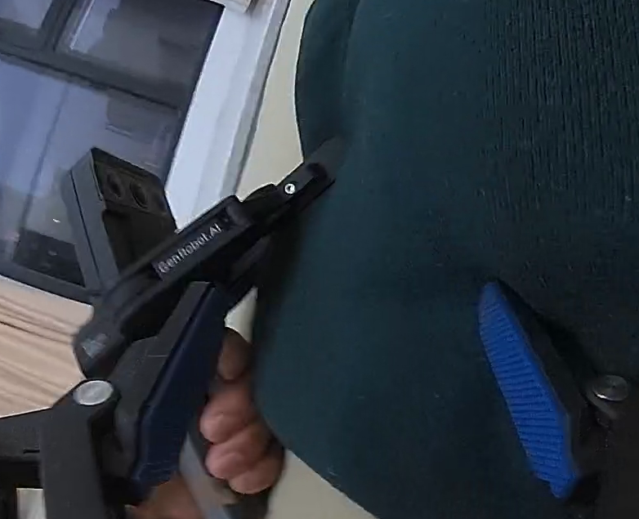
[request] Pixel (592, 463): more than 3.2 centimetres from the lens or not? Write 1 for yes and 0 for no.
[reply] 1
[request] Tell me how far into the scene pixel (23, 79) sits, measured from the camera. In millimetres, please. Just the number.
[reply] 2422
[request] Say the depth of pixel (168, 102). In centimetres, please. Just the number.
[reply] 264.9
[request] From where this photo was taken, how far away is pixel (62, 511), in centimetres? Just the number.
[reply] 5.7
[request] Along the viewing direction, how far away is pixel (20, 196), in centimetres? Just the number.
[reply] 248.1
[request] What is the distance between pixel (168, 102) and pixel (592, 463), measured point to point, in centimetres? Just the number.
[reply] 286.7
